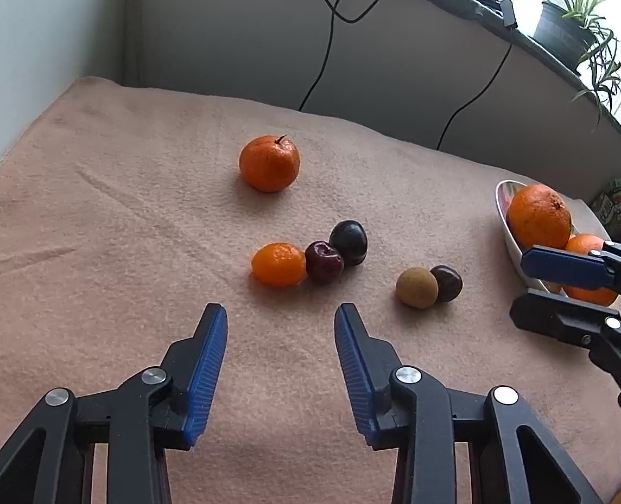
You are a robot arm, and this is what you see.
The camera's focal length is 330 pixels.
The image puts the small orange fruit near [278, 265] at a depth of 170 mm.
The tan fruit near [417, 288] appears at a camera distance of 191 mm.
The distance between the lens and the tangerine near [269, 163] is 206 mm.
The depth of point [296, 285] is 186 mm.
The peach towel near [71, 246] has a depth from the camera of 148 mm.
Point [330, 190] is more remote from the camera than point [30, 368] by 143 mm.
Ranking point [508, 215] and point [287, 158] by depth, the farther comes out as point [508, 215].
